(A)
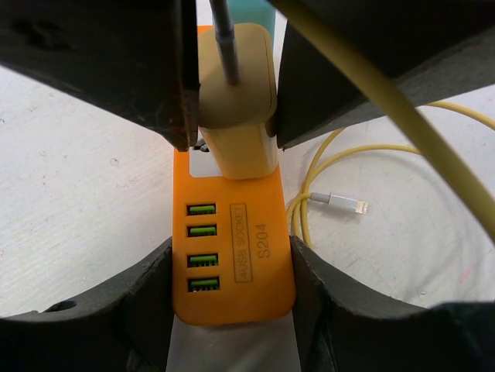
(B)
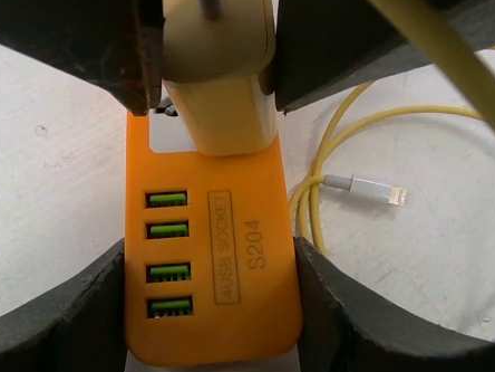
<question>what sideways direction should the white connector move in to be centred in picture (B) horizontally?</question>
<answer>left</answer>
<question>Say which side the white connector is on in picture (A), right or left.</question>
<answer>right</answer>
